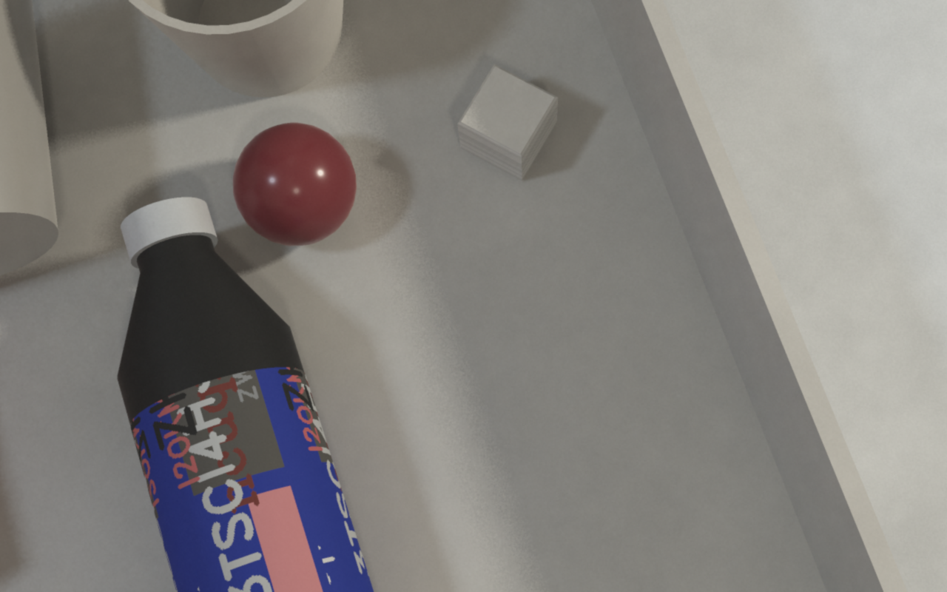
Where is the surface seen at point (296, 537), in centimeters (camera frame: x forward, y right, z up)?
(43.1, -5.4, -7.3)

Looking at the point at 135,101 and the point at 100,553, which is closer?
the point at 100,553

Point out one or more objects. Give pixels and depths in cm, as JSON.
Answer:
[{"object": "ball", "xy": [294, 184], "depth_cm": 47.4}]

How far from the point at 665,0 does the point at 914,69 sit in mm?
95

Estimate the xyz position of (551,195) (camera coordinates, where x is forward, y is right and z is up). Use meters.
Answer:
(0.513, 0.028, 0.036)

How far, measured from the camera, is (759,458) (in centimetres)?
48.7

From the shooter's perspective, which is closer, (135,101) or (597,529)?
(597,529)

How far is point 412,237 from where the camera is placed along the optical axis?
51.1 centimetres

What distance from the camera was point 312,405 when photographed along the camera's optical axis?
0.463m

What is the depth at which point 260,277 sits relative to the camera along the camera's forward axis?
1.672 ft

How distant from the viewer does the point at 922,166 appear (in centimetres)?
51.4

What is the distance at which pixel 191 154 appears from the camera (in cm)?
52.3

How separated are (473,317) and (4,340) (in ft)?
0.550

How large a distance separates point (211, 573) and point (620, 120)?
0.218 m

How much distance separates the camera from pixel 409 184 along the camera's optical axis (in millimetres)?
516

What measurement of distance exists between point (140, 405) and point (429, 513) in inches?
4.14

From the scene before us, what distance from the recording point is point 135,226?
472mm
